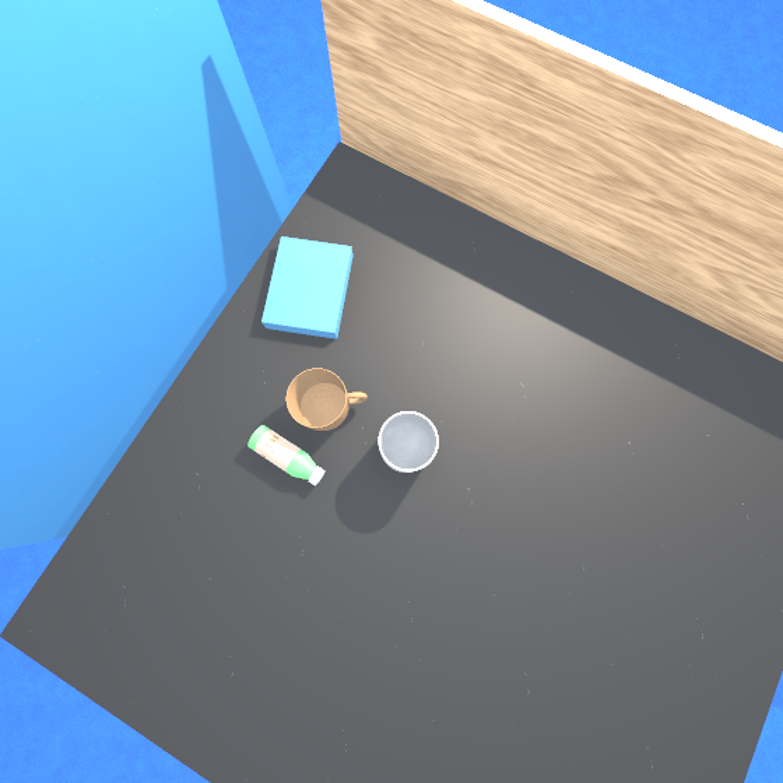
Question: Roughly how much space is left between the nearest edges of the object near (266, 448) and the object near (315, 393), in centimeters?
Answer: 3.9 cm.

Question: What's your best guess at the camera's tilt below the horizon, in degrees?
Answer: 78°.

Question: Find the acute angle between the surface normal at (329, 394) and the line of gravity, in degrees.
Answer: 0°.

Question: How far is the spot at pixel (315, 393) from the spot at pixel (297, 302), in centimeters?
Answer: 17.1 cm.

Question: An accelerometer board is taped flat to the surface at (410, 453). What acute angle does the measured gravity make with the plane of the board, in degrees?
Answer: 90°.

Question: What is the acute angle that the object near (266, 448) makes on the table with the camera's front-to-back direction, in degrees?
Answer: 58°.

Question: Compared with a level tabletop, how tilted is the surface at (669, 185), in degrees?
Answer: 90°.

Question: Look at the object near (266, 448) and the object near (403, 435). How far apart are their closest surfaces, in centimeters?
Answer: 10.1 cm.

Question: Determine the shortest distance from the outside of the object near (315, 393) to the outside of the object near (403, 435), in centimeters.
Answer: 5.7 cm.

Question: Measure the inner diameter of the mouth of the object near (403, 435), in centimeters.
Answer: 8.6 cm.

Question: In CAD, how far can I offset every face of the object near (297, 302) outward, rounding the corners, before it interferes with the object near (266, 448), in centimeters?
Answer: 18.3 cm.

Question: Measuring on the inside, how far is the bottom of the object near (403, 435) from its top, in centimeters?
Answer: 10.9 cm.

